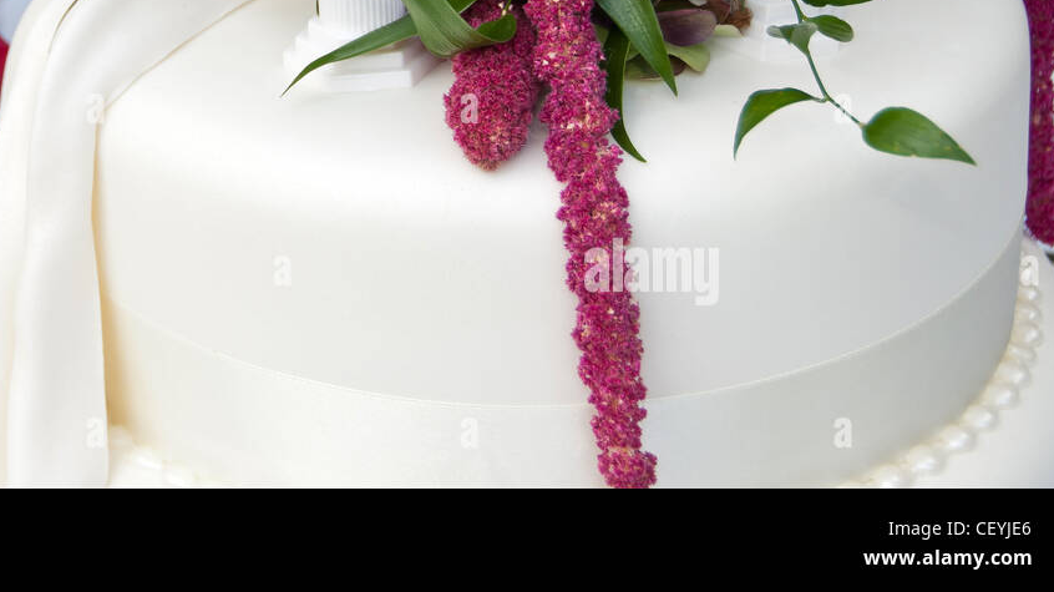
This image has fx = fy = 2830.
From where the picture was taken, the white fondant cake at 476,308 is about 76 cm away.
